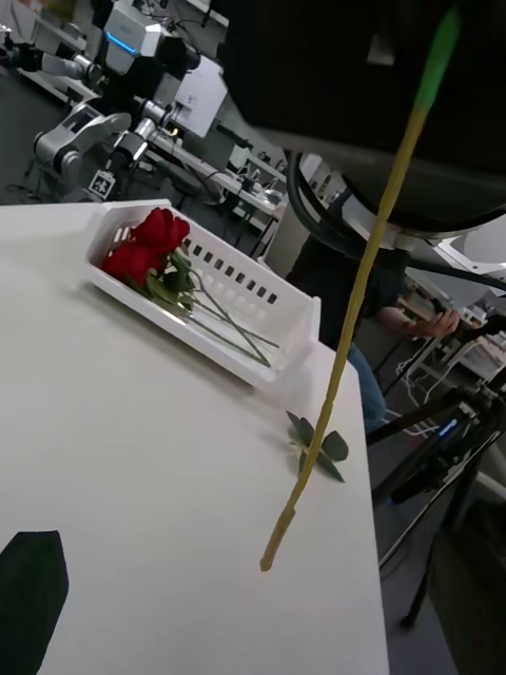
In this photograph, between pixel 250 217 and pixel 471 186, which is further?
pixel 250 217

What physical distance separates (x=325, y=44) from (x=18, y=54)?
208.8 centimetres

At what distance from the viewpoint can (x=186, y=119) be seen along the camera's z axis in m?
2.666

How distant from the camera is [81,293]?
59.4 centimetres

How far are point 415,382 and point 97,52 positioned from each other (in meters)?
3.544

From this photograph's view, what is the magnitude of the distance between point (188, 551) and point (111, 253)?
0.465m

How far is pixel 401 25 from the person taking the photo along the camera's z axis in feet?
0.285

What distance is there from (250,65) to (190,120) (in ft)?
9.598

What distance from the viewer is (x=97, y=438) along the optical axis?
397mm

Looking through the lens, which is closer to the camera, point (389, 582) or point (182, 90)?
point (389, 582)

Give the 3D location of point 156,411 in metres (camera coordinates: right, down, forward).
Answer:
(-0.108, 0.085, 0.473)

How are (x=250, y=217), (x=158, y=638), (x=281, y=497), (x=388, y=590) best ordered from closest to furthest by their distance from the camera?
(x=158, y=638)
(x=281, y=497)
(x=388, y=590)
(x=250, y=217)

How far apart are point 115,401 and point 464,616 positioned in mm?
411

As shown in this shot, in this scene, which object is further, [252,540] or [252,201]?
[252,201]

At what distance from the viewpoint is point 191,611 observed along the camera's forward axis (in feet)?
1.015

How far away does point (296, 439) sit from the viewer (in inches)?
23.13

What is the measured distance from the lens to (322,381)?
0.811 meters

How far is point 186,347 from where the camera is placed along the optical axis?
628 mm

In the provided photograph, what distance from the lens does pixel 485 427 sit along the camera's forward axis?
102.7 cm

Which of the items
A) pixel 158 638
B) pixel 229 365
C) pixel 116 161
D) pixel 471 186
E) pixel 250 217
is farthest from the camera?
pixel 250 217

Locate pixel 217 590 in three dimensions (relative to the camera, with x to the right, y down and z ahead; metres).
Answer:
(-0.027, 0.207, 0.335)

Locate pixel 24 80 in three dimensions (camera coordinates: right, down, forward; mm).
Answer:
(-2763, -3150, 5000)

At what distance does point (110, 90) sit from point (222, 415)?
1.964 m
